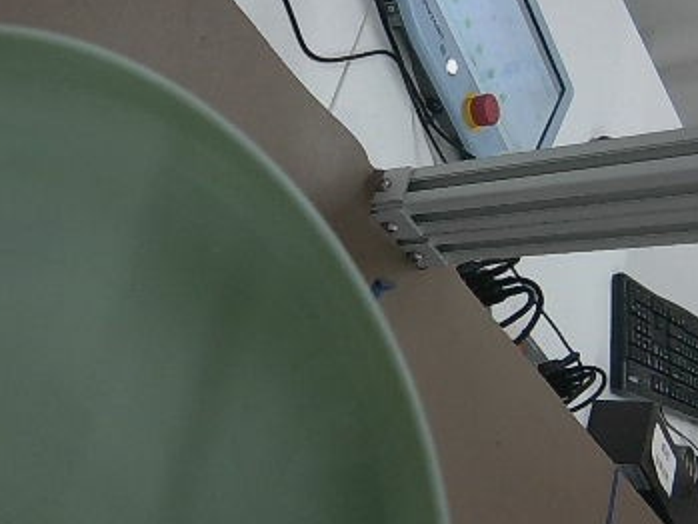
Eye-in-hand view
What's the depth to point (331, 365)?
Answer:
about 0.183 metres
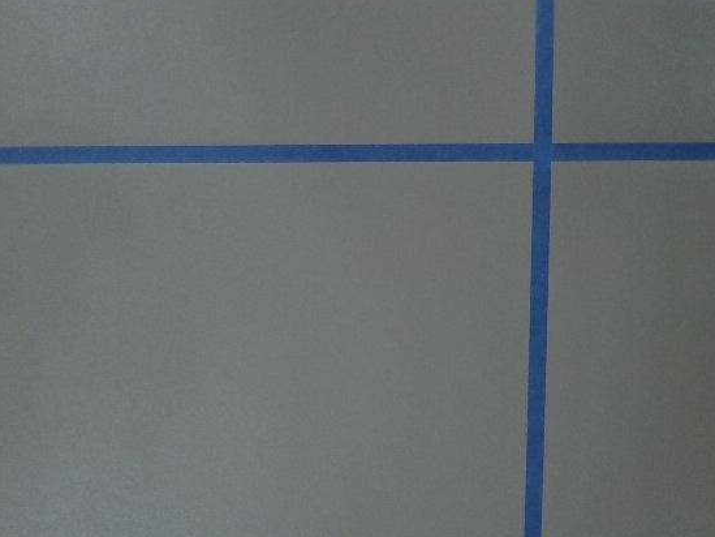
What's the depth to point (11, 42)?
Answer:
about 0.345 metres
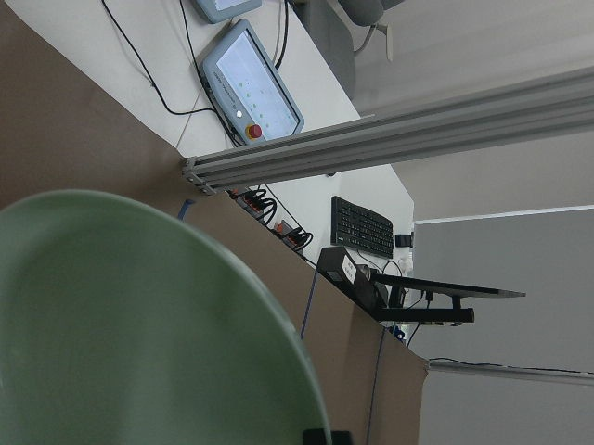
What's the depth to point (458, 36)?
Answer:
about 2.483 metres
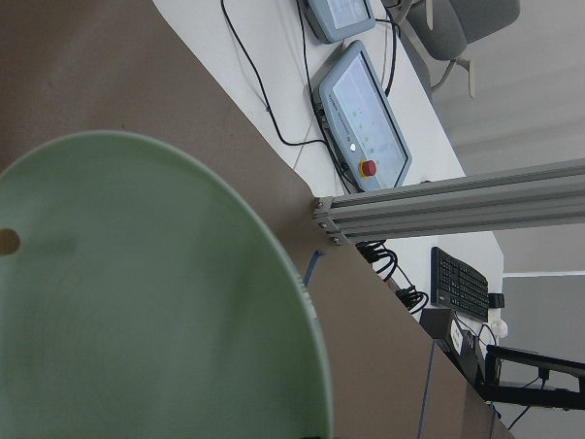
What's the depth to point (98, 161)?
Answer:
about 0.184 metres
